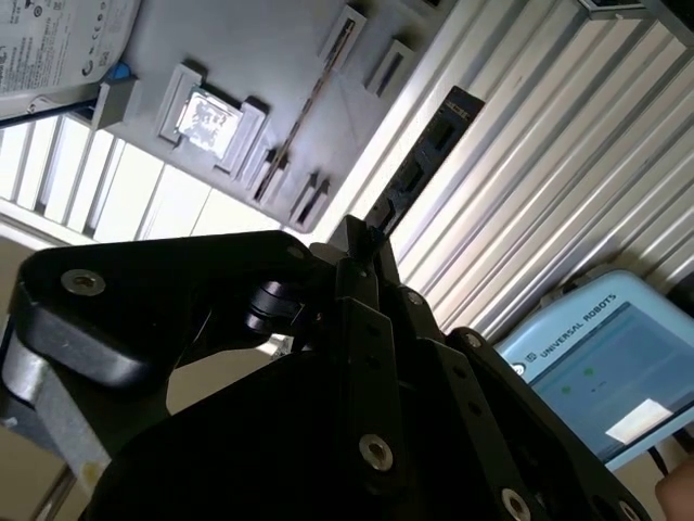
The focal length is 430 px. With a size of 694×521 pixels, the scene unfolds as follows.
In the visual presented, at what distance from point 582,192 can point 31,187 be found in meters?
0.437

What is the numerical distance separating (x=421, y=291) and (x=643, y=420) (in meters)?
0.266

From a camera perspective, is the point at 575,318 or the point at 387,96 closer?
the point at 387,96

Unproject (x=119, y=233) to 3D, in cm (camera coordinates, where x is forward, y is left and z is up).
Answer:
(35.6, 18.9, 2.2)

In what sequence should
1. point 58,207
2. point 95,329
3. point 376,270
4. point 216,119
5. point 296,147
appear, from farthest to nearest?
point 58,207 → point 296,147 → point 216,119 → point 376,270 → point 95,329

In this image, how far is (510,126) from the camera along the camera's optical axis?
1.032 feet

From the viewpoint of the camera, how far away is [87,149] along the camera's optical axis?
12.64 inches

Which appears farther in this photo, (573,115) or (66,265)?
(573,115)

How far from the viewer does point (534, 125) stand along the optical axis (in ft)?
1.030

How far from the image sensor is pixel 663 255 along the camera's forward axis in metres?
0.371

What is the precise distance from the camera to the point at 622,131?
31.7 cm

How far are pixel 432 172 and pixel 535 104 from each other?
228 mm

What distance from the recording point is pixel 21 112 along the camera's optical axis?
8.32 inches

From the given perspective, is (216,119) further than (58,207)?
No

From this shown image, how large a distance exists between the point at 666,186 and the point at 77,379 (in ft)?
1.343

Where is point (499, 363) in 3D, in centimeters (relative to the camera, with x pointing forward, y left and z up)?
(11.1, -4.0, -2.7)

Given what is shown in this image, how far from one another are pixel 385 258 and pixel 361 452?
85 millimetres

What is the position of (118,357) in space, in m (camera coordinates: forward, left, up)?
(0.066, 0.035, -0.015)

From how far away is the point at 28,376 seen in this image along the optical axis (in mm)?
70

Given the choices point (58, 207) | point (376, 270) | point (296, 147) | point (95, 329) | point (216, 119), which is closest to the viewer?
point (95, 329)

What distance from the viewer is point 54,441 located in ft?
0.227

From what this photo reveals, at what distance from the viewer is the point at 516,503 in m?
0.062

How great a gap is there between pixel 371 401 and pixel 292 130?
10.46 inches
